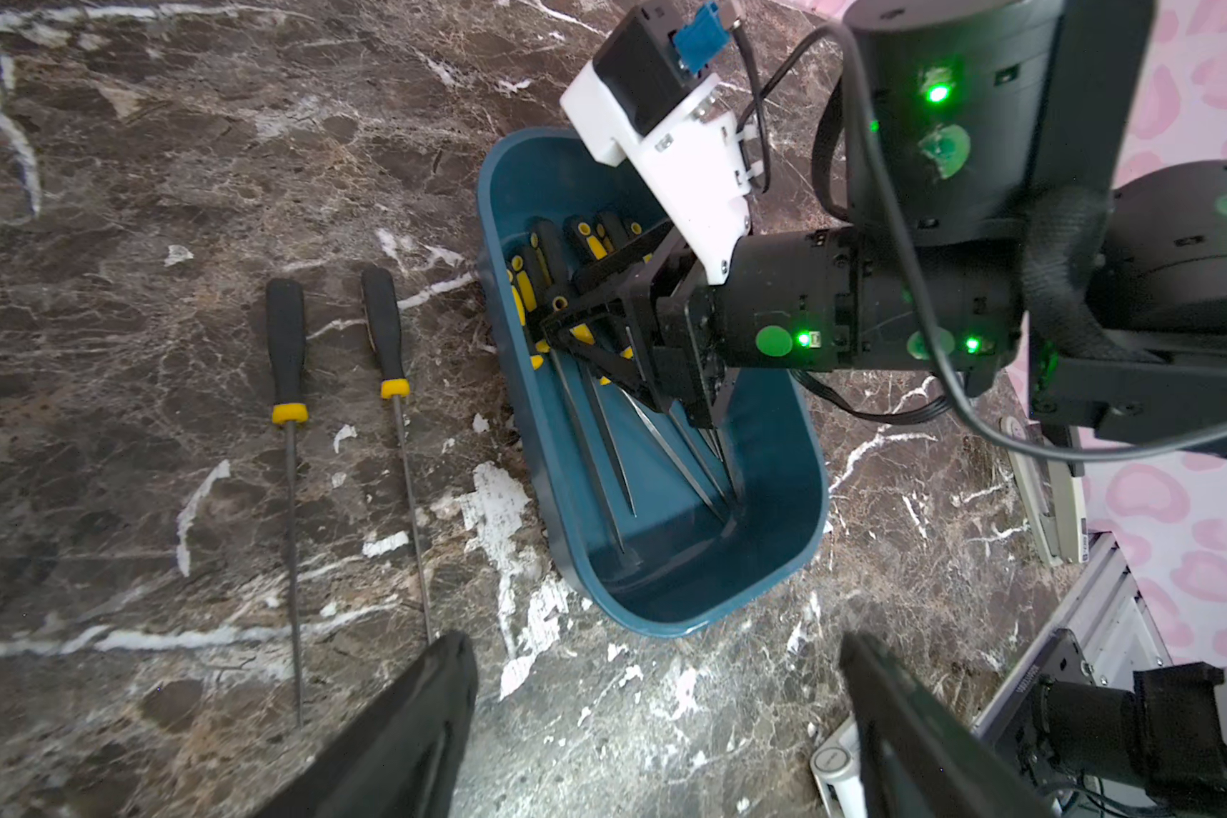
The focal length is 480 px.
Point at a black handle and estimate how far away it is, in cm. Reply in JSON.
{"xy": [379, 286], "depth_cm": 23.6}
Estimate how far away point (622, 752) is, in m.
0.25
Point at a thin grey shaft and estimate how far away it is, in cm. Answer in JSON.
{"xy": [397, 409], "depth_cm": 23.5}
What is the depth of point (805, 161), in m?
0.50
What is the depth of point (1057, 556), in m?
0.51
